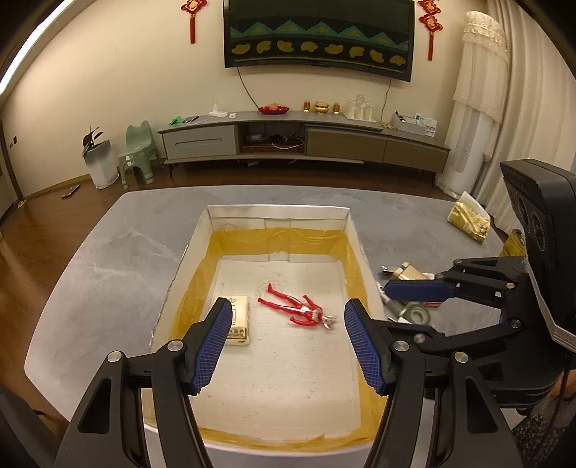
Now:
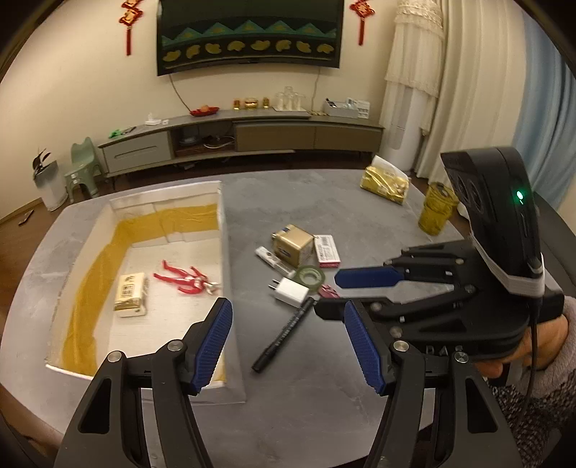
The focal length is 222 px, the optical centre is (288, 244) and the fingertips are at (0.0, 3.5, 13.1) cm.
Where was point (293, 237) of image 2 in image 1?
[409, 275]
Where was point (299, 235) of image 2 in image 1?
[413, 274]
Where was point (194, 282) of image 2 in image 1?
[310, 314]
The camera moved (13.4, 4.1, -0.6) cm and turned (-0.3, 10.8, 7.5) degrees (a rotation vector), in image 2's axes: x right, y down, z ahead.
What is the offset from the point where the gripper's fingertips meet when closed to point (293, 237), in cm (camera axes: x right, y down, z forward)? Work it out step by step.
Match in image 1: (409, 275)
Lens distortion: too large to triangulate
Estimated depth ≈ 36.0 cm
Right of the camera = (x - centre x) · depth / focal length = (293 - 288) · 36.0 / 222 = 0.8 cm
Down from the camera = (y - centre y) · depth / focal length = (237 - 244) · 36.0 / 222 = -1.1 cm
From the fingertips = (right, down, depth) - fingertips = (0.8, -1.1, 36.0) - (0.0, 3.5, 13.1) = (0.8, -4.6, 22.9) cm
Between the fingers? no
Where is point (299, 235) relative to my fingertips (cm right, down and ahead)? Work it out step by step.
Match in image 1: (413, 274)
Lens distortion: too large to triangulate
Estimated depth ≈ 36.4 cm
Right of the camera = (x - centre x) · depth / focal length = (299 - 288) · 36.4 / 222 = 1.8 cm
Down from the camera = (y - centre y) · depth / focal length = (235 - 244) · 36.4 / 222 = -1.5 cm
From the fingertips = (right, down, depth) - fingertips = (1.8, -1.5, 36.4) - (0.0, 3.5, 13.1) = (1.8, -5.0, 23.3) cm
Between the fingers? no
